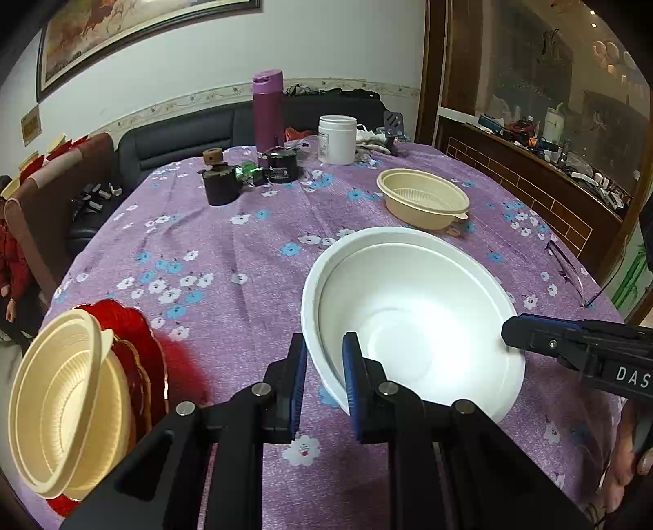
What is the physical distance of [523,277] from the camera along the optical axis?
0.863 feet

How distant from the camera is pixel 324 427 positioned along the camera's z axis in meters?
0.152

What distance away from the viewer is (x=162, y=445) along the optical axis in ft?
0.162

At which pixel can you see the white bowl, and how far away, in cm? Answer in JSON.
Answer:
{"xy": [408, 309], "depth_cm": 19.3}

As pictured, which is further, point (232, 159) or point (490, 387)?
point (232, 159)

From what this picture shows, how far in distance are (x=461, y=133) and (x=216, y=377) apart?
1.506 m

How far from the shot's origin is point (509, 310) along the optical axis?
0.471ft

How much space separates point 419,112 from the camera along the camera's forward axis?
1402 mm

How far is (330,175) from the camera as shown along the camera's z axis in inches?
16.50

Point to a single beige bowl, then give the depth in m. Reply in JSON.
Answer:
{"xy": [424, 198], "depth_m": 0.400}

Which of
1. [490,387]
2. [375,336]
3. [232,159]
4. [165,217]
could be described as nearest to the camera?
[490,387]

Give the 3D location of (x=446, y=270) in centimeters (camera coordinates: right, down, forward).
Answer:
(9.7, -0.3, 18.4)

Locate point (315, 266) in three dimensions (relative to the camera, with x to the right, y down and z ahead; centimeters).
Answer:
(-0.6, -0.5, 15.5)

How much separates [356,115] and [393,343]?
1.583m

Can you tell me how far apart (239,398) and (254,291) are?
180 millimetres

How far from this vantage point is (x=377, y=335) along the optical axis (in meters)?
0.183

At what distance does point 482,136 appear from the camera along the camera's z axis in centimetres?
92.7

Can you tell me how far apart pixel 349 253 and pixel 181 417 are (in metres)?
0.141

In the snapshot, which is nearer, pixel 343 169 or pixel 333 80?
pixel 343 169
